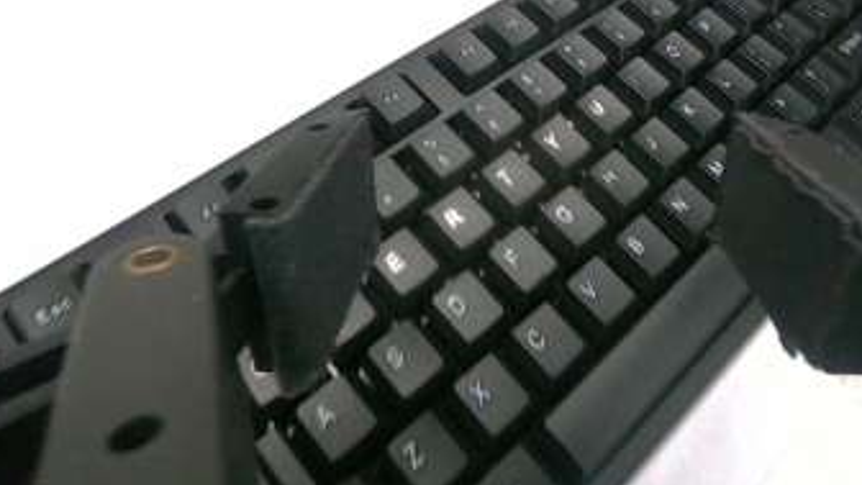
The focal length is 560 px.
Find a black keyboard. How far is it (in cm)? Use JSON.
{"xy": [552, 311], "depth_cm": 13.8}
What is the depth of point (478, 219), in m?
0.146
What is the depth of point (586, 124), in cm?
16.6
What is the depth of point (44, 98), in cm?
16.9
